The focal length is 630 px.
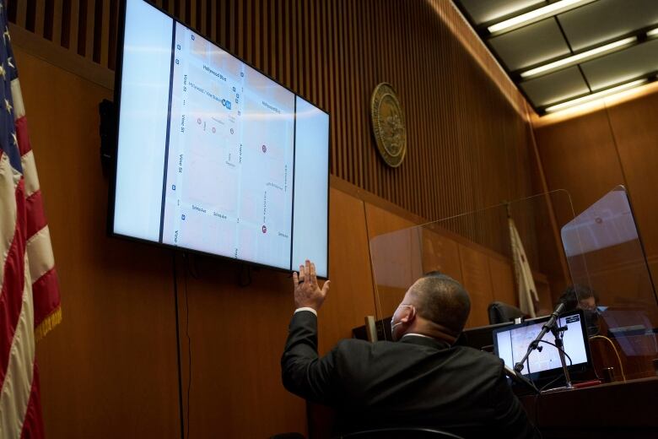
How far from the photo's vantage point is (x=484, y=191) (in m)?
7.03

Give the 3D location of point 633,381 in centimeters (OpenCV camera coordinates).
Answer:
(107, 57, 221)

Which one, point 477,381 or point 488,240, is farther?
point 488,240

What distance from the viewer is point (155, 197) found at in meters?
2.44

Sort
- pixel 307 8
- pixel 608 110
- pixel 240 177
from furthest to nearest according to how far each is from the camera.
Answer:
pixel 608 110 > pixel 307 8 > pixel 240 177

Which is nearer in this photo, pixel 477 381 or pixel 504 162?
pixel 477 381

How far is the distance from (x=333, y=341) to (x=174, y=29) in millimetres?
1916

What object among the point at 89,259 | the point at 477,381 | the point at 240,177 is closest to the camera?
the point at 477,381

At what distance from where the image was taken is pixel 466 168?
6.67 m

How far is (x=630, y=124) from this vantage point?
29.0 feet

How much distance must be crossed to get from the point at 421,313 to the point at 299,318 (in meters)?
0.41

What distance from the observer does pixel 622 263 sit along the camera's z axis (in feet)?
10.7

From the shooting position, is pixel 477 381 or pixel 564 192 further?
pixel 564 192

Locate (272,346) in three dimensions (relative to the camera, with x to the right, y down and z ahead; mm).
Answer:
(-282, 638, 3168)

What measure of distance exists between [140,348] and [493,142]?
6232mm

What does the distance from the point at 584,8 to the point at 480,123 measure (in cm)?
168

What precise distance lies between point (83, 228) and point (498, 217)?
131 inches

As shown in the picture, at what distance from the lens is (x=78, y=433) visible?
2.14 metres

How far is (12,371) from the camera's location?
1.73 m

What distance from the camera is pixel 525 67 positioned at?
27.7 feet

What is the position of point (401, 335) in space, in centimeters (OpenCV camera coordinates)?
(24, 38, 206)

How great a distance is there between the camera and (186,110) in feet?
8.66

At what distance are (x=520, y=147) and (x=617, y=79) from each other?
158cm
